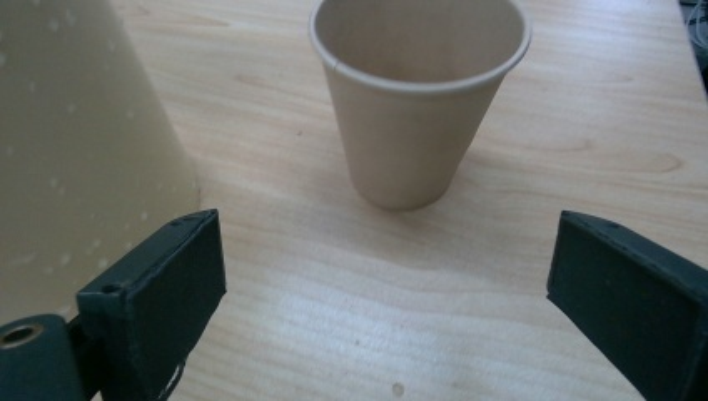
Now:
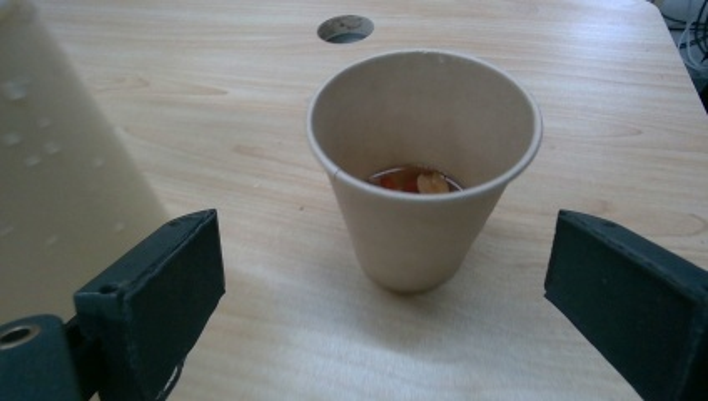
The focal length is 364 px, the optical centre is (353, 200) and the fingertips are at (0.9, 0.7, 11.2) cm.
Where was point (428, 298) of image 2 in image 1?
[415, 215]
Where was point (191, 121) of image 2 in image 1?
[192, 50]
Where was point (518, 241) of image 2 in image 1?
[503, 170]
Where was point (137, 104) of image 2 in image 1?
[138, 31]
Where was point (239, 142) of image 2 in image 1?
[240, 72]
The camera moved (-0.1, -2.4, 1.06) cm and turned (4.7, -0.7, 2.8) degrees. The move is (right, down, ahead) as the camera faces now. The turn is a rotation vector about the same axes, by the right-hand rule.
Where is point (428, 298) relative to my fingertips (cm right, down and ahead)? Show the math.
Same point in image 1: (415, 215)
Lens distortion: small
With the camera's turn undone = (415, 215) rotated by (-4.7, 0.7, -2.8) degrees = (421, 242)
Shift in y = 242 - 298 = -56 px
Pixels from centre = 242 - 200 = 42 px
Depth = (focal length * move down - pixels from centre * move ahead) / shift = (364 * (-2.4) - 42 * 1.06) / (-56) = (-873.6 - 44.52) / (-56) = -918.12 / (-56) = 16.4 cm
Right of the camera = (x - centre x) * depth / focal length = (428 - 353) * 16.4 / 364 = 3.4 cm
Down from the camera = (y - centre y) * depth / focal length = (298 - 200) * 16.4 / 364 = 4.4 cm
From the fingertips = (right, down, depth) - fingertips = (3.4, 4.4, 16.4) - (0.9, 0.7, 11.2) = (2.5, 3.7, 5.2) cm
Between the fingers? no
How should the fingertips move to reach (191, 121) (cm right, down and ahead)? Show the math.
Same point in image 1: (192, 50)
Lens distortion: small
With the camera's turn undone = (192, 50) rotated by (-4.7, 0.7, -2.8) degrees = (196, 92)
Shift in y = 92 - 121 = -29 px
Pixels from centre = 92 - 200 = -108 px
Depth = (focal length * move down - pixels from centre * move ahead) / shift = (364 * (-2.4) - (-108) * 1.06) / (-29) = (-873.6 - (-114.48)) / (-29) = -759.12 / (-29) = 26.2 cm
Right of the camera = (x - centre x) * depth / focal length = (191 - 353) * 26.2 / 364 = -11.7 cm
Down from the camera = (y - centre y) * depth / focal length = (121 - 200) * 26.2 / 364 = -5.7 cm
From the fingertips = (right, down, depth) - fingertips = (-11.7, -5.7, 26.2) - (0.9, 0.7, 11.2) = (-12.6, -6.4, 15.0) cm
Between the fingers? no
